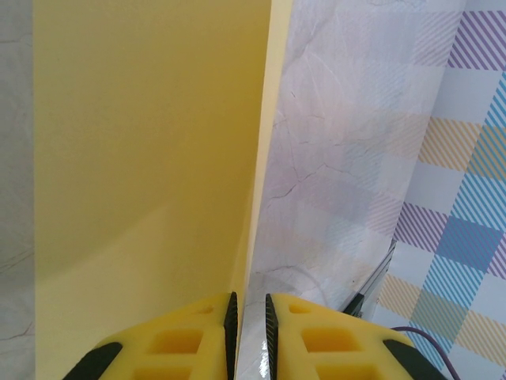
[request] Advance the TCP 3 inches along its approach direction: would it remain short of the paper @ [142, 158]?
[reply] No.
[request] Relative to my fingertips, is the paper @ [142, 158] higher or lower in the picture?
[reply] Higher.
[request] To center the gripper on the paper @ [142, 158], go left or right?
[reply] left
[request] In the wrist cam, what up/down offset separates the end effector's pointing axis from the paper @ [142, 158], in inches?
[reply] 1.4 up
